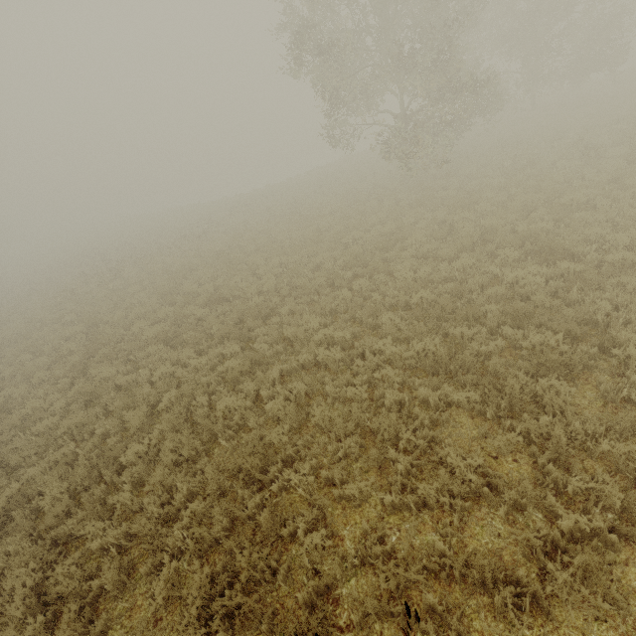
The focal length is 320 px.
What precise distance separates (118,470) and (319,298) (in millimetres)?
6800

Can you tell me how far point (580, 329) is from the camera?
18.8ft

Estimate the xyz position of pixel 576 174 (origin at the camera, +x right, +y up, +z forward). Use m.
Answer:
(10.05, 5.57, 12.34)

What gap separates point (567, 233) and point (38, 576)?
13379mm

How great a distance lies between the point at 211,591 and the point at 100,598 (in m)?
1.97

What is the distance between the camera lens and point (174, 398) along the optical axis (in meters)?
7.63

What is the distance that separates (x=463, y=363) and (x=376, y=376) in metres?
1.69

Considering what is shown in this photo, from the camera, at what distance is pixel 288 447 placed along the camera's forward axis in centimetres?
573

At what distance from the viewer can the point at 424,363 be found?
6520mm

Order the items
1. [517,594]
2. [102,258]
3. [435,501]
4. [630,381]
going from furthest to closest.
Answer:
[102,258] → [630,381] → [435,501] → [517,594]

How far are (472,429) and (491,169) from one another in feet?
50.8

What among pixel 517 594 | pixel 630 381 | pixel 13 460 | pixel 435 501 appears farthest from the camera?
pixel 13 460

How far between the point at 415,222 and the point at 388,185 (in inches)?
294

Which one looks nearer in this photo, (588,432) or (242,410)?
(588,432)

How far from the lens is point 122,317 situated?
1359cm

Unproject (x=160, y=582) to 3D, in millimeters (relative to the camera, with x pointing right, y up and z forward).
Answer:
(-2003, -3367, 4043)

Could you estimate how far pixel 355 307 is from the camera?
8633 mm

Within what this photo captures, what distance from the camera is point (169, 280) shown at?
52.7ft

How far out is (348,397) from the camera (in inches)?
239

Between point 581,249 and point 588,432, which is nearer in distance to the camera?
point 588,432

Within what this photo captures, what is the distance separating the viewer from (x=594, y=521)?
351 cm
